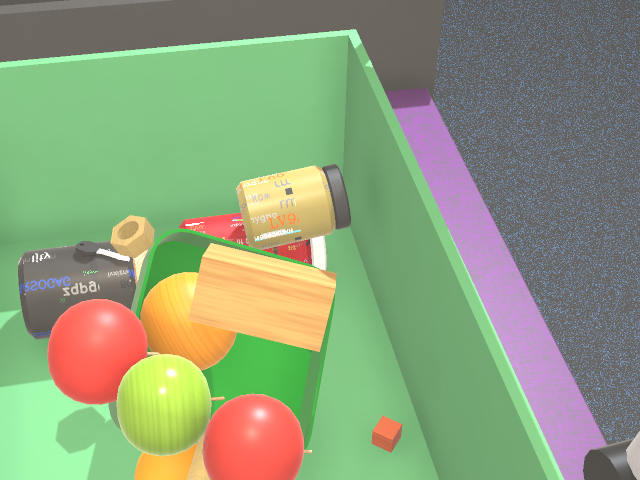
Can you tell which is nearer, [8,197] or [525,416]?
[525,416]

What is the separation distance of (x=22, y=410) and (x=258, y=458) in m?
0.31

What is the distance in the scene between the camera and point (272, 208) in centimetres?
90.4

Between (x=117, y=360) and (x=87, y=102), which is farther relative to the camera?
(x=87, y=102)

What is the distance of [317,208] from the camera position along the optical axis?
90.8cm

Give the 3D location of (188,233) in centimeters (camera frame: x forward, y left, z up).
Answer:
(84.6, 11.3, 0.6)

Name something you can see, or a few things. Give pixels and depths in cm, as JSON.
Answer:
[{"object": "block", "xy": [386, 434], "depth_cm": 85.7}, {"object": "key", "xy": [96, 249], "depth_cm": 92.2}]

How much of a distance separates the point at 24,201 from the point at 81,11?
0.25 m

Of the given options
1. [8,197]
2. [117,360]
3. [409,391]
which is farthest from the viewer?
[8,197]

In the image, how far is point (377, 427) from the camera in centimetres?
86.2

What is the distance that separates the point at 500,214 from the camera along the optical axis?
2.12 m

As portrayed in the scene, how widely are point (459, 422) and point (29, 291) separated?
0.41 meters

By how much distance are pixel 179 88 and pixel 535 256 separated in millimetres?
1215

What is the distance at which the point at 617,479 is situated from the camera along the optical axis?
0.66 metres

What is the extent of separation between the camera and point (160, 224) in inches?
42.75

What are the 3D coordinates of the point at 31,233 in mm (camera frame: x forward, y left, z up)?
(1057, 310, 7)

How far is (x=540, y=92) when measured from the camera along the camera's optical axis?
8.134 feet

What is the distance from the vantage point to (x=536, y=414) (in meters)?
0.90
